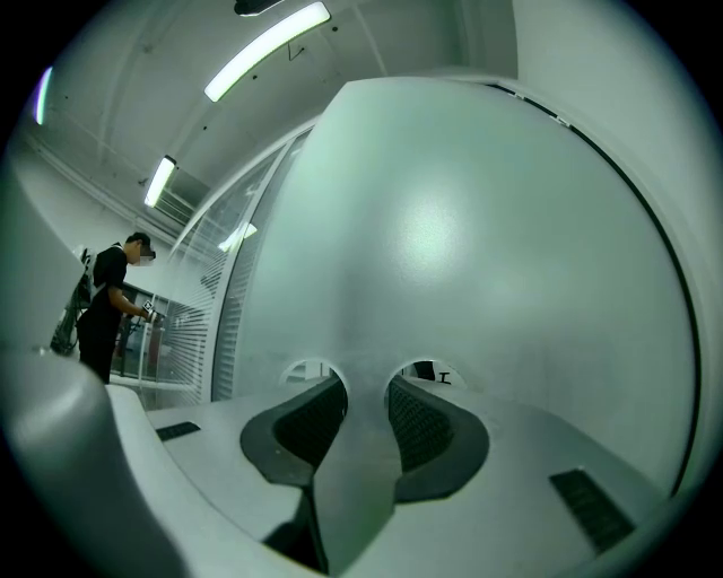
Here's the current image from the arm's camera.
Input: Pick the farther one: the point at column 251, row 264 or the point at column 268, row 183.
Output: the point at column 268, row 183
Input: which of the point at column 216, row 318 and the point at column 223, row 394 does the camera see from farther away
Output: the point at column 216, row 318
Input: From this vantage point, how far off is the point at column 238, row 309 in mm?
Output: 416mm
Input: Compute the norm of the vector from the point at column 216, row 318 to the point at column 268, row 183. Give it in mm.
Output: 659mm
